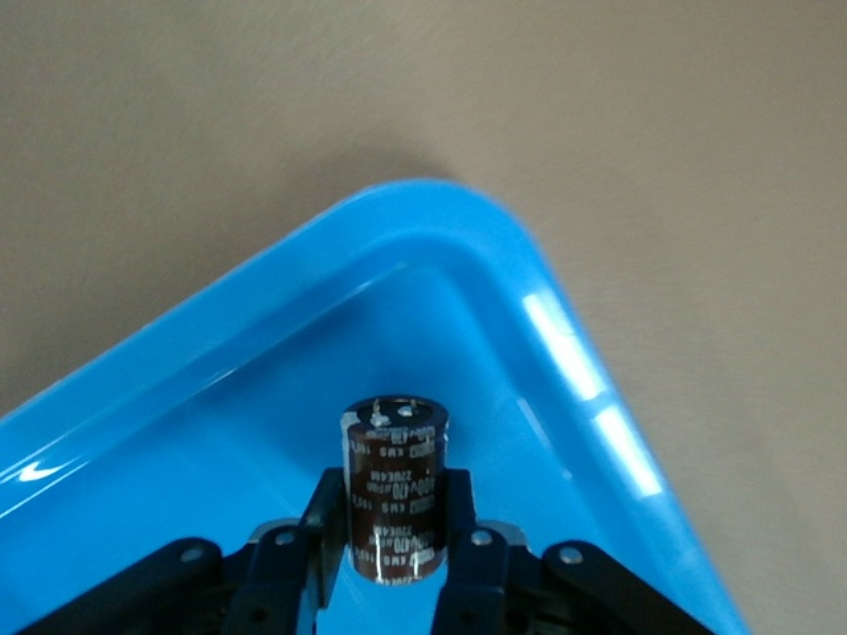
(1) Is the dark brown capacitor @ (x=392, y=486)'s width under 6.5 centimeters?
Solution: Yes
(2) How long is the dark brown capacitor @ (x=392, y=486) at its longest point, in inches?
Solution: 2.0
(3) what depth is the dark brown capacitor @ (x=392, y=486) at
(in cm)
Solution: 13.3
